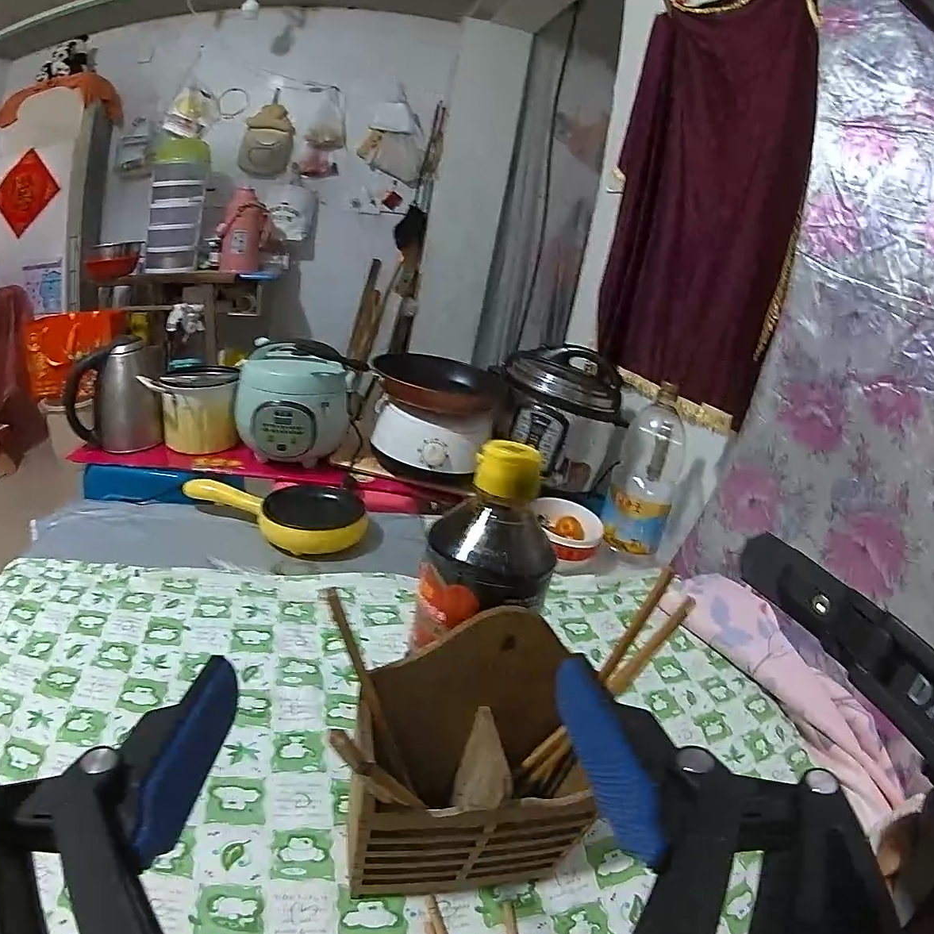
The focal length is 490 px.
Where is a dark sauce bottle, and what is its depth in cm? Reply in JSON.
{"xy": [485, 548], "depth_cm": 24.4}
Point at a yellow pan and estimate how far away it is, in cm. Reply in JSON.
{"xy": [311, 516], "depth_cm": 64.9}
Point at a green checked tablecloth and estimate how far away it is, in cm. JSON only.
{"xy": [79, 668], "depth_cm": 37.9}
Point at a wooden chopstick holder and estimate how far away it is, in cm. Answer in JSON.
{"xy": [468, 834], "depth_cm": 22.4}
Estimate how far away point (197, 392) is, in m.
0.808
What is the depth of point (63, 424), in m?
1.510
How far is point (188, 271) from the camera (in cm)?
163.2
